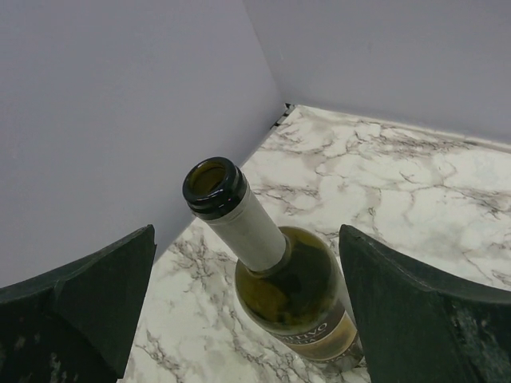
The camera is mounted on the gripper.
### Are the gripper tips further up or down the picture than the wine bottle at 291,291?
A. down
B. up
B

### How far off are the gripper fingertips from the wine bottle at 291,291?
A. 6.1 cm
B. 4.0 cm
A

